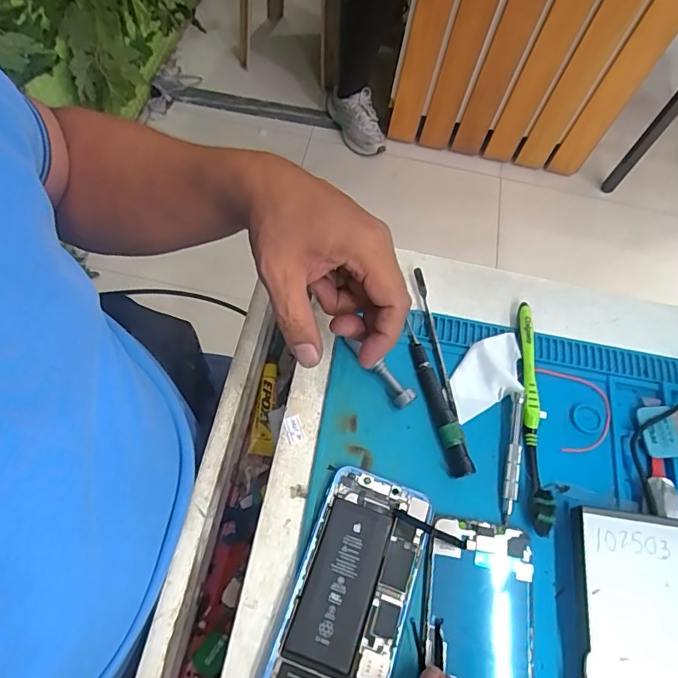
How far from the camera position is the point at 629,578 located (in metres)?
0.332

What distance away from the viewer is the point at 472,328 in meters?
0.419

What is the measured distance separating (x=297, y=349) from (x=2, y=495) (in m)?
0.173

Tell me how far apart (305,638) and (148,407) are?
180 mm

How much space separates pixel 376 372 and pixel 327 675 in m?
0.203

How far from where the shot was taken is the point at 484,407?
389mm

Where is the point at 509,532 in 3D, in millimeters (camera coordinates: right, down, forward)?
(119, 135, 341)

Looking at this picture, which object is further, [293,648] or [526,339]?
[526,339]

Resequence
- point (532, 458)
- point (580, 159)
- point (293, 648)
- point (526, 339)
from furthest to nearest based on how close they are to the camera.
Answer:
point (580, 159) → point (526, 339) → point (532, 458) → point (293, 648)

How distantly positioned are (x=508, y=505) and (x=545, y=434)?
66 millimetres

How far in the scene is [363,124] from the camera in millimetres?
1532

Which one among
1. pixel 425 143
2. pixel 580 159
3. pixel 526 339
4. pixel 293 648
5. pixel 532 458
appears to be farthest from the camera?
pixel 425 143

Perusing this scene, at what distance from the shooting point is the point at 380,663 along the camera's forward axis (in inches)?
11.86

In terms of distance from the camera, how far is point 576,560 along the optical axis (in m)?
0.339

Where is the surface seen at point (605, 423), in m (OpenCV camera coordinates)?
(0.211, 0.067, 0.386)

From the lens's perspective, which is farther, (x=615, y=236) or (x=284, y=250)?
(x=615, y=236)

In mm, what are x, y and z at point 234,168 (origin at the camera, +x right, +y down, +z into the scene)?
(-71, -116, 330)

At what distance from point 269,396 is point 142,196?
0.691 feet

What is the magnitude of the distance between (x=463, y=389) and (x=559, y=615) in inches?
6.54

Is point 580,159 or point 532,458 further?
point 580,159

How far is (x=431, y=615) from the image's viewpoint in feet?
1.042

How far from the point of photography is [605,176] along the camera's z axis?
1.508m

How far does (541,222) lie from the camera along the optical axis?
162.8cm
